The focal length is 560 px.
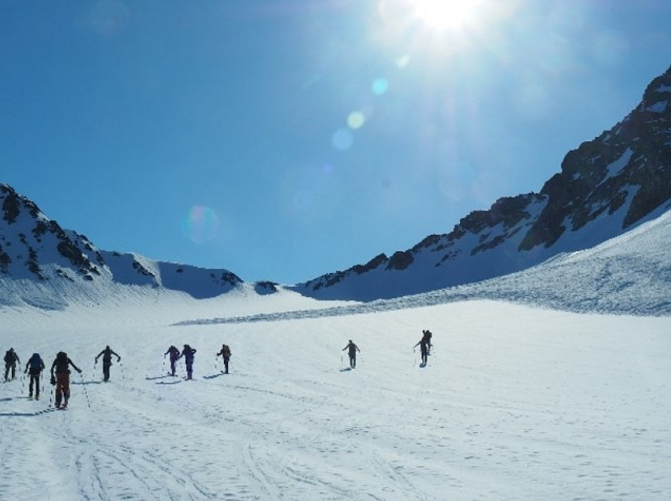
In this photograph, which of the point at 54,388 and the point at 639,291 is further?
the point at 639,291

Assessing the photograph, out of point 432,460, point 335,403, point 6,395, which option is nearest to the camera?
point 432,460

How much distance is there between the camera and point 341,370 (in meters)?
27.6

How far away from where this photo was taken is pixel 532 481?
31.1 feet

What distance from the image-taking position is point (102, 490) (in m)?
8.73

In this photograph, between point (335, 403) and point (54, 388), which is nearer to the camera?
point (335, 403)

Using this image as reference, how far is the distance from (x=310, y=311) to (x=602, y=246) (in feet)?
134

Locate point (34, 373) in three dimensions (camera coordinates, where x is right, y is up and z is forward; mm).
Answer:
(-11078, -4520, 19766)

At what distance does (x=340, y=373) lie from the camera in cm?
2644

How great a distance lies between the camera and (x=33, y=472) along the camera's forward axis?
9.78 metres

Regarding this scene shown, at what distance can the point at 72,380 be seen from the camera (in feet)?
85.5

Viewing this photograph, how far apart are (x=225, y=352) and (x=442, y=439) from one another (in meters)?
17.0

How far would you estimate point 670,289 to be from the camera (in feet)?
152

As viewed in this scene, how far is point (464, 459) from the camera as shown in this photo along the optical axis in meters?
10.8

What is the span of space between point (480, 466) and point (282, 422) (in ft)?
19.1

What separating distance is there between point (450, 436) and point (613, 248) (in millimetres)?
66555

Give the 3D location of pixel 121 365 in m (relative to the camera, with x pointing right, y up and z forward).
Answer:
(-11.97, -6.41, 30.36)

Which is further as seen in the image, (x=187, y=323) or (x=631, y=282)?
(x=187, y=323)

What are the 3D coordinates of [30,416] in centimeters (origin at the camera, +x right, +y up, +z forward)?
(-912, -497, 1612)

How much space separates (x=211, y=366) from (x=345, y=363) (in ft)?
23.9

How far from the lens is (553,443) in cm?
1211

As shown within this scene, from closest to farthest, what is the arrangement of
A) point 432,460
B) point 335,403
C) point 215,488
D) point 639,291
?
1. point 215,488
2. point 432,460
3. point 335,403
4. point 639,291

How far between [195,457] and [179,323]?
67050 millimetres
